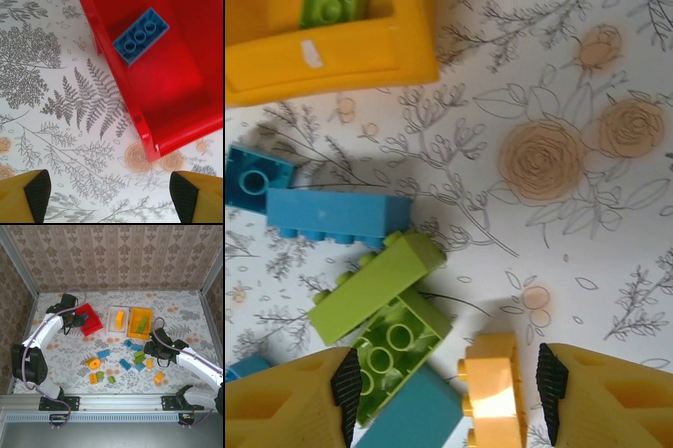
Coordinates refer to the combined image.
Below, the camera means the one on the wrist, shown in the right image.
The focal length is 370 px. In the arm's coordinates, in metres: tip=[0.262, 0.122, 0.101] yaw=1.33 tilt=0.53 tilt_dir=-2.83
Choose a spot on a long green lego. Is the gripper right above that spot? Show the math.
Long green lego: pixel (380, 281)
Spot straight below the gripper: (499, 296)
Offset right in the picture ≈ -0.047 m
Offset up in the picture ≈ 0.011 m
Picture right, in the arm's axes = (cos(yaw), sin(yaw)) = (cos(1.33), sin(1.33)) = (0.238, 0.971)
Picture up, in the arm's axes = (-sin(yaw), cos(yaw)) = (-0.971, 0.238)
Move = offset right * picture right + offset up * picture up = -0.047 * (0.238, 0.971) + 0.011 * (-0.971, 0.238) = (-0.022, -0.043) m
Target = tip + move = (0.262, 0.122) + (-0.022, -0.043) = (0.240, 0.079) m
Length of the move = sqrt((-0.022)^2 + (-0.043)^2) = 0.048 m
Lined up (within 0.02 m)? 0.048 >= 0.02, so no
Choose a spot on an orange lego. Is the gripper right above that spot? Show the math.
Orange lego: pixel (492, 391)
Spot straight below the gripper: (499, 296)
Offset right in the picture ≈ 0.001 m
Offset up in the picture ≈ -0.034 m
Picture right, in the arm's axes = (cos(yaw), sin(yaw)) = (cos(1.33), sin(1.33)) = (0.238, 0.971)
Picture up, in the arm's axes = (-sin(yaw), cos(yaw)) = (-0.971, 0.238)
Move = offset right * picture right + offset up * picture up = 0.001 * (0.238, 0.971) + (-0.034) * (-0.971, 0.238) = (0.033, -0.007) m
Target = tip + move = (0.262, 0.122) + (0.033, -0.007) = (0.295, 0.115) m
Length of the move = sqrt(0.033^2 + (-0.007)^2) = 0.034 m
Lined up (within 0.02 m)? 0.034 >= 0.02, so no
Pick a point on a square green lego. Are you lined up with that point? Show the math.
Square green lego: pixel (390, 348)
Spot straight below the gripper: (499, 296)
Offset right in the picture ≈ -0.049 m
Offset up in the picture ≈ -0.023 m
Picture right, in the arm's axes = (cos(yaw), sin(yaw)) = (cos(1.33), sin(1.33)) = (0.238, 0.971)
Picture up, in the arm's axes = (-sin(yaw), cos(yaw)) = (-0.971, 0.238)
Move = offset right * picture right + offset up * picture up = -0.049 * (0.238, 0.971) + (-0.023) * (-0.971, 0.238) = (0.011, -0.053) m
Target = tip + move = (0.262, 0.122) + (0.011, -0.053) = (0.273, 0.069) m
Length of the move = sqrt(0.011^2 + (-0.053)^2) = 0.054 m
Lined up (within 0.02 m)? 0.054 >= 0.02, so no
